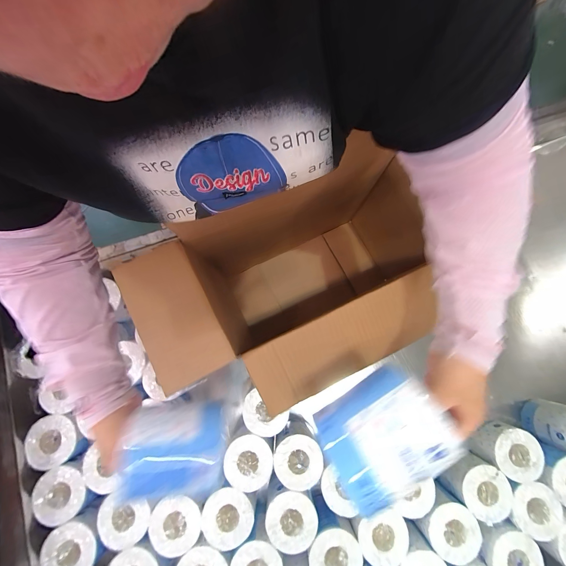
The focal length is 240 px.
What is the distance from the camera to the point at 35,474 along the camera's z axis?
0.491 meters

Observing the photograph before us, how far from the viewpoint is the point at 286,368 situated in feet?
1.115

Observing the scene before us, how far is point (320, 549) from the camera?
18.10 inches

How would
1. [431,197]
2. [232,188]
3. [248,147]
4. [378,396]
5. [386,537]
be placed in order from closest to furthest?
[248,147]
[232,188]
[378,396]
[431,197]
[386,537]

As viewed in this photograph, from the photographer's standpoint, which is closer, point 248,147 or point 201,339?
point 248,147

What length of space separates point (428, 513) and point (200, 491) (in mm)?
454

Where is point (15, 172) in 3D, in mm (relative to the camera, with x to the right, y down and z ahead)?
(-204, -84, 185)

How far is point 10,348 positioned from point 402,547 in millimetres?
899

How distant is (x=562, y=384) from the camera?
0.662 meters

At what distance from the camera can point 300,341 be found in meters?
0.341

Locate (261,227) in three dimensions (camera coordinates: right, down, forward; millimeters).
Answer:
(-56, -143, 623)

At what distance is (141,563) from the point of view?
1.466ft

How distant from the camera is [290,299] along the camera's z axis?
2.178 feet

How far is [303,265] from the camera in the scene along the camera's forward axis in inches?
27.05

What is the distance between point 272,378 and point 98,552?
521 millimetres

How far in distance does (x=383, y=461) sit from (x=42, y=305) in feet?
1.313

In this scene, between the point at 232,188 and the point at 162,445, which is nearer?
the point at 232,188

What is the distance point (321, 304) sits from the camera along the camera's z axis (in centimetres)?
66.1

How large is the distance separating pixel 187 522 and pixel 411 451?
1.626 ft

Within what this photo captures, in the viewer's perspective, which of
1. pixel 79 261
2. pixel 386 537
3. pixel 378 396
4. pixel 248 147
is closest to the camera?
pixel 248 147

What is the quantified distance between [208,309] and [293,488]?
1.346ft

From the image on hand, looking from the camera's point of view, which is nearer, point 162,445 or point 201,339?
point 162,445

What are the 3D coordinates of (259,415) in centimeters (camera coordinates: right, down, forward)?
(-4.9, 27.5, 50.5)
